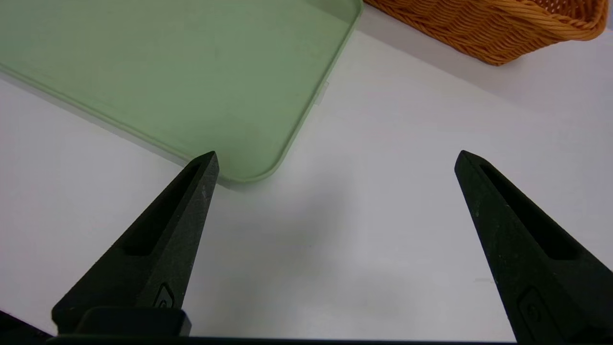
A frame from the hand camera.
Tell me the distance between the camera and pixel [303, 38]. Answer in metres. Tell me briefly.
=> Roughly 0.325 m from the viewpoint.
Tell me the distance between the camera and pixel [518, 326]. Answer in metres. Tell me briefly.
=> Roughly 0.079 m from the viewpoint.
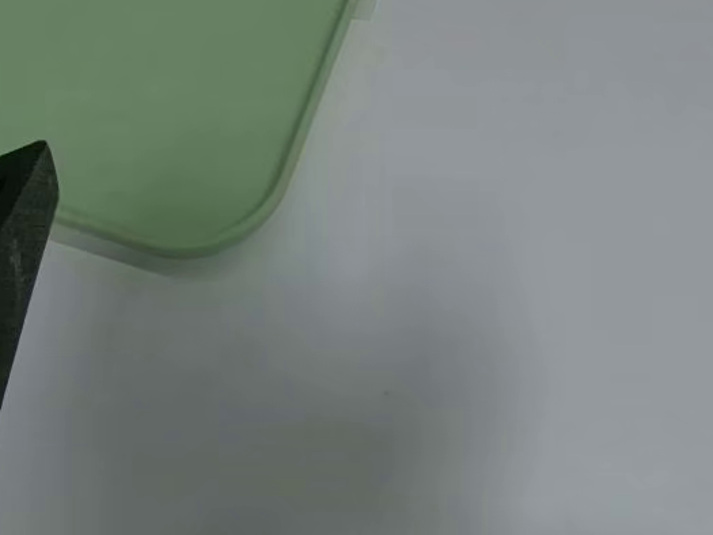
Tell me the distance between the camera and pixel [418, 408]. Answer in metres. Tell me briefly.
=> Roughly 0.265 m from the viewpoint.
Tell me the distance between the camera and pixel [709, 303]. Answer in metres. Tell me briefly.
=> Roughly 0.278 m from the viewpoint.
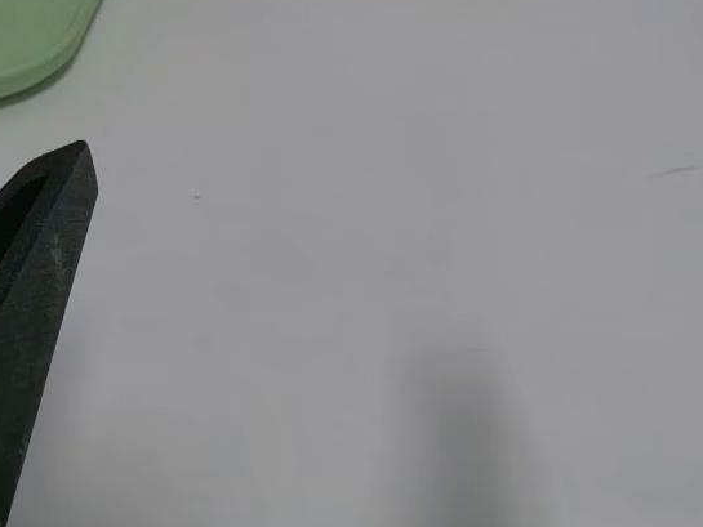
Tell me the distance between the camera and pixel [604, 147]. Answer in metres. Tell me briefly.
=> Roughly 0.274 m from the viewpoint.
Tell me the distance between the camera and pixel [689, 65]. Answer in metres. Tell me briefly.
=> Roughly 0.310 m from the viewpoint.
